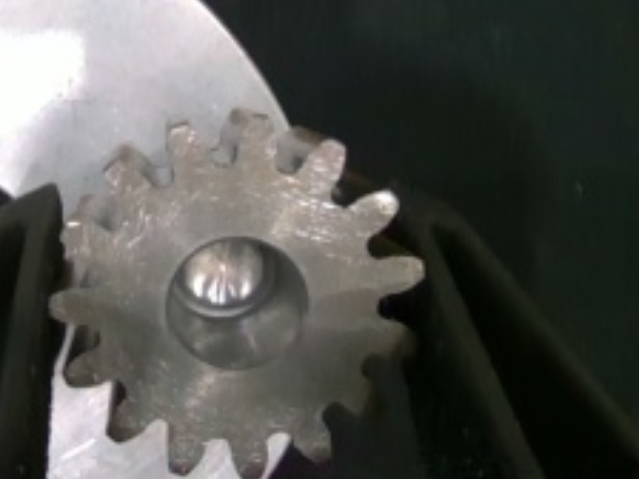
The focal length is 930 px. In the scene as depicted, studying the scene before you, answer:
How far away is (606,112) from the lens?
160mm

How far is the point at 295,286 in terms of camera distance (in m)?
0.10

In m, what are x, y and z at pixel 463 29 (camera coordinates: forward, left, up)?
(0.154, -0.022, 0.033)

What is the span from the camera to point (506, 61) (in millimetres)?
156

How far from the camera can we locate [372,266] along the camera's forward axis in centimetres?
10.2

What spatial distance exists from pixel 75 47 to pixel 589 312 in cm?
9.8

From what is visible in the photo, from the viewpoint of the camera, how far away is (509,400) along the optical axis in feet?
0.29

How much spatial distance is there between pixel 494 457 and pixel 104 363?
0.138ft

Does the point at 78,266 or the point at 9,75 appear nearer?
the point at 78,266

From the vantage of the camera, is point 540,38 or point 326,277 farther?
point 540,38

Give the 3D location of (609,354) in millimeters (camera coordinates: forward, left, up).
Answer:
(174, -49, -20)

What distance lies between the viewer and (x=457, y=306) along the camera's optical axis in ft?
0.32

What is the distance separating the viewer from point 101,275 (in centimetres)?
9.9

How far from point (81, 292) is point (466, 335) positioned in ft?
0.13

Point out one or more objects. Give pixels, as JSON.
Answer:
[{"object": "planetary gear", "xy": [229, 297]}]

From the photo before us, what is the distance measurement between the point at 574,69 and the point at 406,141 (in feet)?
0.09

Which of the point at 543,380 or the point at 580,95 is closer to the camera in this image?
the point at 543,380

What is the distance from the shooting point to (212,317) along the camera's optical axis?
0.11 m
